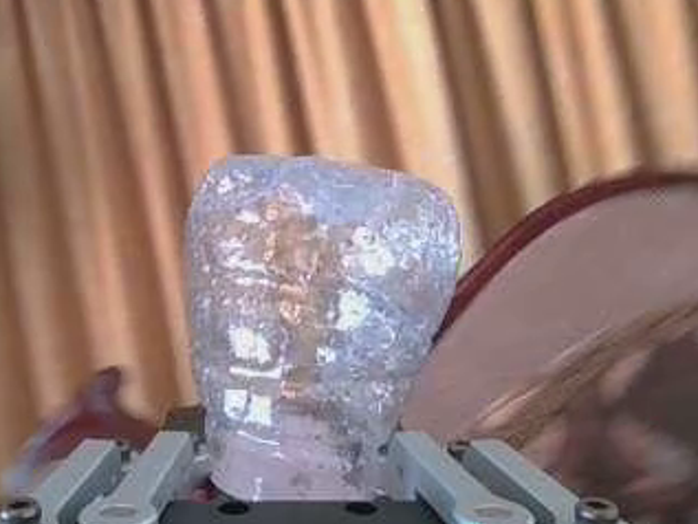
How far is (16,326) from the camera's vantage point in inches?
91.70

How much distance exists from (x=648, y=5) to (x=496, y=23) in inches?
14.03

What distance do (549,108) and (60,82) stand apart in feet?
4.209

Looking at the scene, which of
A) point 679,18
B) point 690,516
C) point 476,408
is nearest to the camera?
point 690,516

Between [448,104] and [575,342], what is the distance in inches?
31.84

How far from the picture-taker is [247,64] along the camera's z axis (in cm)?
221.4

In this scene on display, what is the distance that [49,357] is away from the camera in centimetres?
232.7

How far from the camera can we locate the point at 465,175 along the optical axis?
2.137 metres

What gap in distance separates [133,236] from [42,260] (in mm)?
275

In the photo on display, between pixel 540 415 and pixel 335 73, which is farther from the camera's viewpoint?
pixel 335 73

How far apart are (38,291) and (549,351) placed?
1421mm

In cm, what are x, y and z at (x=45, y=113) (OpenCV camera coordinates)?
(-83.3, -40.9, 227.7)

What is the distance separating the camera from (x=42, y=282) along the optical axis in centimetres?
231.3

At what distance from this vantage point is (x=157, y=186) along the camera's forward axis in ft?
7.414

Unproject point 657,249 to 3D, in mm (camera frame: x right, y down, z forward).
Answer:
(532, -23, 1582)

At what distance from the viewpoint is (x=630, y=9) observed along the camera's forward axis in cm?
216.5

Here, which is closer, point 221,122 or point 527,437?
point 527,437

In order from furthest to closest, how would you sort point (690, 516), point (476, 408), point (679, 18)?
1. point (679, 18)
2. point (476, 408)
3. point (690, 516)

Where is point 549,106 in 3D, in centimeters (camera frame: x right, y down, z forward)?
(49.0, -38.6, 219.8)

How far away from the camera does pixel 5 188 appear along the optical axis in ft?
7.545

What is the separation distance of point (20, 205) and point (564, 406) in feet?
5.171

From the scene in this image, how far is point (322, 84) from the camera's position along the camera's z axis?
2196mm
